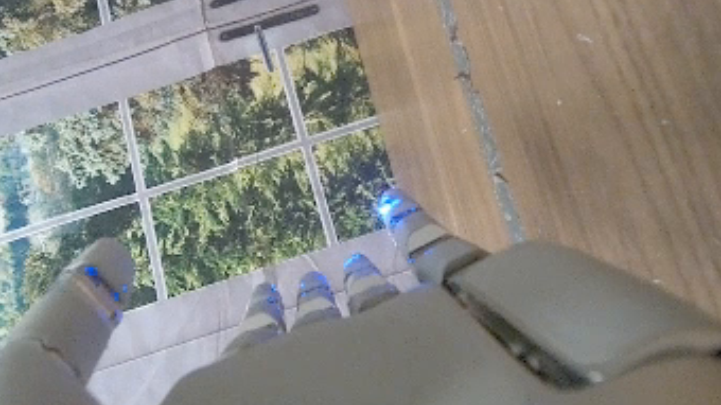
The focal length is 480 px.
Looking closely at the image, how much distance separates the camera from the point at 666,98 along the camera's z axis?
159 millimetres

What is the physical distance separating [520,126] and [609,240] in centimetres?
6.9

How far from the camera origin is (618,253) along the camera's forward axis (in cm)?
19.8

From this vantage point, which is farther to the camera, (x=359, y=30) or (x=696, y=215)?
(x=359, y=30)

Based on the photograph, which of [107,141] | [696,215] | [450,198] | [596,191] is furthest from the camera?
[107,141]

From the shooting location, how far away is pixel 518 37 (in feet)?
0.75

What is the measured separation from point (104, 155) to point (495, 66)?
449 mm

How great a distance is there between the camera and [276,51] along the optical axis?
1.840 ft

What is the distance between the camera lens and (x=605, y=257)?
207 mm

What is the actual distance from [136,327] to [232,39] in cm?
32.6

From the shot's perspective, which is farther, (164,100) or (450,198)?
(164,100)

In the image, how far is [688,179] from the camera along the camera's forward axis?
0.16m

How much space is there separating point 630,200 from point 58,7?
25.28 inches

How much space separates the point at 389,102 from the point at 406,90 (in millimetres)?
73

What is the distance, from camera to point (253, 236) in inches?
20.30

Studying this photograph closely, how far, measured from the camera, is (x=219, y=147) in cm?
53.3

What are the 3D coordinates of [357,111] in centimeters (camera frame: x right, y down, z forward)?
(-0.8, -9.7, 55.7)

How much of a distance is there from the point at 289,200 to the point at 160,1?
0.28m

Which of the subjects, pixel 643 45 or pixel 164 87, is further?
pixel 164 87

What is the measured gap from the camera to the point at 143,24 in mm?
554

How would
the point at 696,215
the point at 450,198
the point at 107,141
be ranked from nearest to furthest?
the point at 696,215 → the point at 450,198 → the point at 107,141

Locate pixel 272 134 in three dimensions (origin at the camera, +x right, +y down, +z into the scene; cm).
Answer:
(-10.5, -7.2, 54.1)

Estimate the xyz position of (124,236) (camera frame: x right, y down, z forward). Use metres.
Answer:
(-0.268, 0.035, 0.499)
